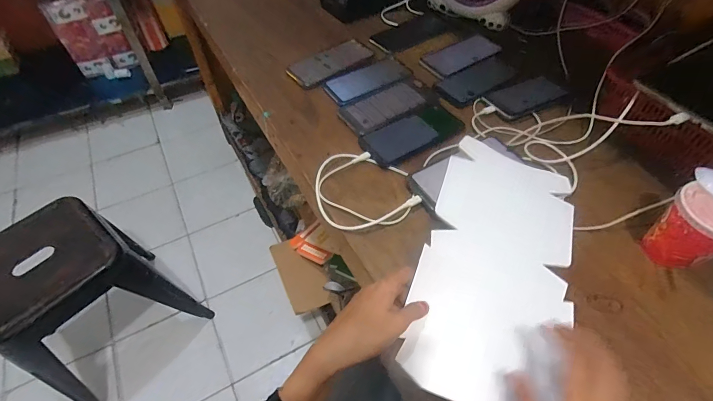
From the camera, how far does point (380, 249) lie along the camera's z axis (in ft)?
1.481

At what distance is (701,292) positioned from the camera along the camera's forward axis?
0.410m

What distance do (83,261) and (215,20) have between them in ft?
2.018

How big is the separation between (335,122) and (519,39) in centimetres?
42.5

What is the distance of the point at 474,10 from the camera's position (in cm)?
74.2

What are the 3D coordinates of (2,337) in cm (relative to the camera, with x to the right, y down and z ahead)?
(-72.2, 27.9, 73.8)

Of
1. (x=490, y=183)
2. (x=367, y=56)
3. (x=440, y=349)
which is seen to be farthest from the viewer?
(x=367, y=56)

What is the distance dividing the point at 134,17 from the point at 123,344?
4.047ft

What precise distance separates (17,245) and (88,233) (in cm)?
15.4

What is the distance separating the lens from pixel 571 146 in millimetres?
553

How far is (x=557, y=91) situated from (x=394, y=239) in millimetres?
406

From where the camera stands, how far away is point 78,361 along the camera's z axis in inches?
42.91

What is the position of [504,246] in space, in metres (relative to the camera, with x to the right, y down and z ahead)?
(0.182, 0.057, 0.443)

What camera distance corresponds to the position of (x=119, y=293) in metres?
1.205

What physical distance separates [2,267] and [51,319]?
166mm

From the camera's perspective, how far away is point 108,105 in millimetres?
1604

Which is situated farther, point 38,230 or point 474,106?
point 38,230

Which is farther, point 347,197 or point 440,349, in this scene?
point 347,197

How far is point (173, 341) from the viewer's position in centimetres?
112.7

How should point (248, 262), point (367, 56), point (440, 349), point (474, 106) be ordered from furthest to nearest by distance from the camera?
1. point (248, 262)
2. point (367, 56)
3. point (474, 106)
4. point (440, 349)

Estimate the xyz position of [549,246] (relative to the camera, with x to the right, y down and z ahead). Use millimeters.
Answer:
(238, 56, 446)

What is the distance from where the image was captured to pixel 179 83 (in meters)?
1.716

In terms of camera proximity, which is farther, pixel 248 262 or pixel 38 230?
pixel 248 262
